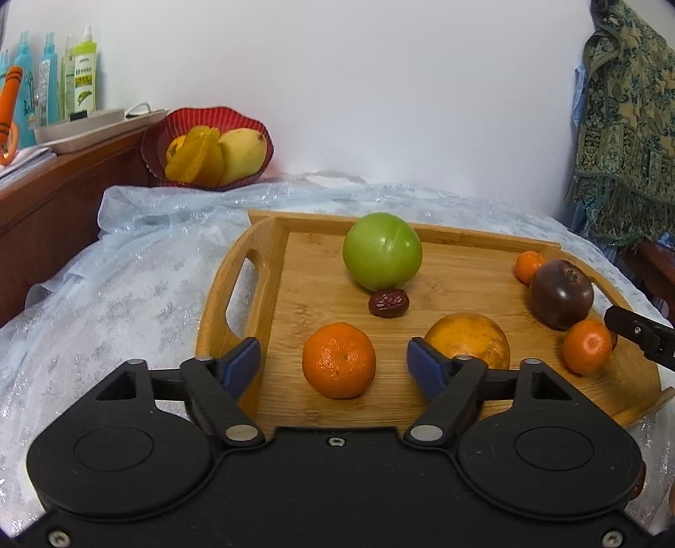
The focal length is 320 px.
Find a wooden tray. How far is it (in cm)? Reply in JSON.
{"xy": [306, 290], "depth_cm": 24.4}
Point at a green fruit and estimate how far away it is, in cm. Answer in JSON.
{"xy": [380, 250], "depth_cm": 21.9}
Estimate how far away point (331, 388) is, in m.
0.156
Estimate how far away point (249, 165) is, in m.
0.434
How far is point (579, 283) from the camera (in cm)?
21.3
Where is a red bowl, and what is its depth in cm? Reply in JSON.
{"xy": [181, 120], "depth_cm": 47.2}
